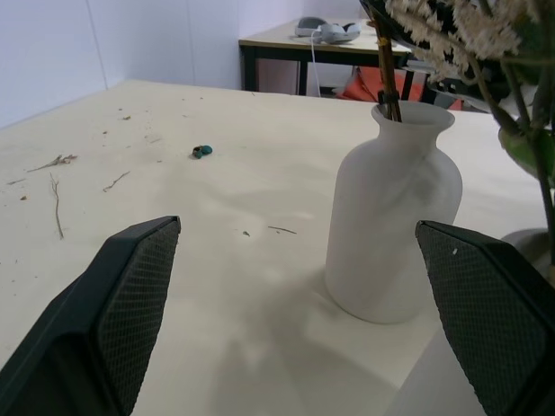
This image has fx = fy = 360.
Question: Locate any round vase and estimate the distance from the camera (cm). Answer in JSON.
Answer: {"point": [392, 223], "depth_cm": 21}

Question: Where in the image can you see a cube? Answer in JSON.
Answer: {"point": null}

